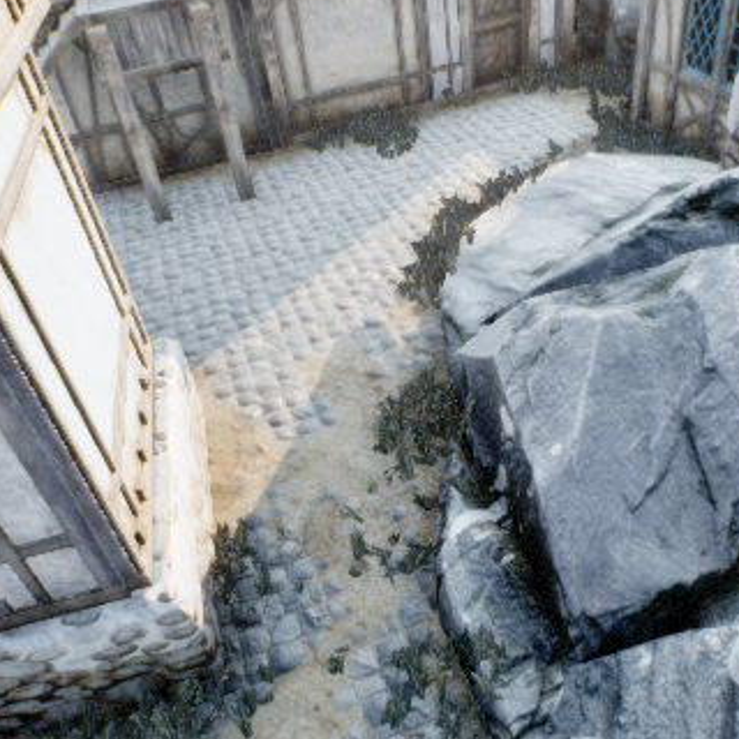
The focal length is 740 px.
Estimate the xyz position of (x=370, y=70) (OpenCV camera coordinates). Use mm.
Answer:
(15, -5319, 13558)

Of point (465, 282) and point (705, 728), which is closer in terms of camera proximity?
point (705, 728)

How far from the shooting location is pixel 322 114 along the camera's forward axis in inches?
540

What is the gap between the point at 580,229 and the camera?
9110 millimetres

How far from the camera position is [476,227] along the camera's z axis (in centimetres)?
996

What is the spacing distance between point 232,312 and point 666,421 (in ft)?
18.9

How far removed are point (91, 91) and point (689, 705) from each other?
1213 centimetres

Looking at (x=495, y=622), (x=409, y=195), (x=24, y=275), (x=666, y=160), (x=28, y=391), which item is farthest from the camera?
(x=409, y=195)

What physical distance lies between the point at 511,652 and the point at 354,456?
2.63m

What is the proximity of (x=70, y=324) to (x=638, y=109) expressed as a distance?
10197 mm

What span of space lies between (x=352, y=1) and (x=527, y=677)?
1150 cm

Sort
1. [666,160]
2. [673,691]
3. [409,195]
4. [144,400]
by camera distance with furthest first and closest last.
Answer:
[409,195] > [666,160] > [144,400] > [673,691]

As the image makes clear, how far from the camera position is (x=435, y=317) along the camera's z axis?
887 cm

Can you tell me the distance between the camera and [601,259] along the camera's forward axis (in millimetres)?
6815

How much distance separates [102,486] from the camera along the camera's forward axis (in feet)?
15.4

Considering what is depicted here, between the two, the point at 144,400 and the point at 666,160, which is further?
the point at 666,160

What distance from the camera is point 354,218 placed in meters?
11.2

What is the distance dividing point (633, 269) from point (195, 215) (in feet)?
24.7

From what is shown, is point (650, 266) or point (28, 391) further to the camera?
point (650, 266)

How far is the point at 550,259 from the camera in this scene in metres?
8.49

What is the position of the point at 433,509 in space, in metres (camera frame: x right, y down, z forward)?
(0.56, 1.27, 6.55)

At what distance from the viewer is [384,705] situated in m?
5.17

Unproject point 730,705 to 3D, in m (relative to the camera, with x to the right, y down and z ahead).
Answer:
(2.23, 2.09, 4.47)
